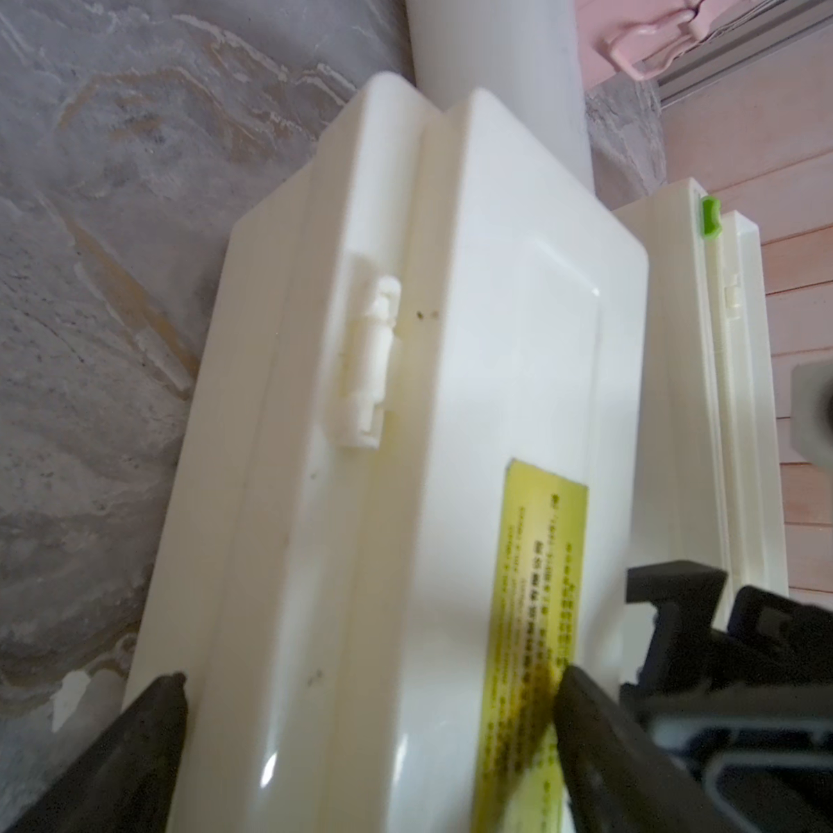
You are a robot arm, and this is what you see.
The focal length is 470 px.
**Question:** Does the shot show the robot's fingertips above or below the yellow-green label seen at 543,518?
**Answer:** below

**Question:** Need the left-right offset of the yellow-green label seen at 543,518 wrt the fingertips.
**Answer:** right: 36 millimetres

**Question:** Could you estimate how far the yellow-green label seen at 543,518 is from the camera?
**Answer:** approx. 95 millimetres

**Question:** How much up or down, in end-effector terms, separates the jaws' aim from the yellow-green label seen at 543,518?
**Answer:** up: 29 millimetres

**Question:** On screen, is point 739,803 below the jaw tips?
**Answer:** yes

